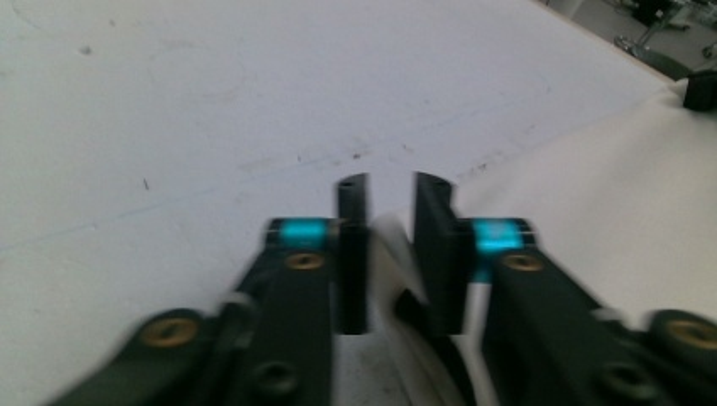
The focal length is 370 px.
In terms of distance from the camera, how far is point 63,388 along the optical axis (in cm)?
9.7

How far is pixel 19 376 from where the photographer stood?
0.096m

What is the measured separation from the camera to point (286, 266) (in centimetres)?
7.0

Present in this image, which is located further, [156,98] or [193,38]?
[193,38]

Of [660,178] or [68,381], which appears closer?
[68,381]

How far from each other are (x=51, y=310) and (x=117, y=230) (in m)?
0.031

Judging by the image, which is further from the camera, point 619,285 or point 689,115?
point 689,115

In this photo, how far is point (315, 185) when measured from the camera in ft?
0.549

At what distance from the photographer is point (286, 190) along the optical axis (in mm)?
161

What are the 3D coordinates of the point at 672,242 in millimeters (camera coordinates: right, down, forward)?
(179, 23, 207)

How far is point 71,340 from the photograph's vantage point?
10.4 cm

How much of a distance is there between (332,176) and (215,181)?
0.052 m

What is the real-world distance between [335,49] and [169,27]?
0.345 ft

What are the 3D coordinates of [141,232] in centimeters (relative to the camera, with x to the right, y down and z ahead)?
(-7.8, 1.1, 13.1)

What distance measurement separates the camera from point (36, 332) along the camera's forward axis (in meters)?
0.103

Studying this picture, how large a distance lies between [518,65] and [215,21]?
0.828 ft

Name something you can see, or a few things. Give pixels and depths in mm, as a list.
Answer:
- cloth (592, 220): 203 mm

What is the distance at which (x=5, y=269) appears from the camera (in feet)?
0.366
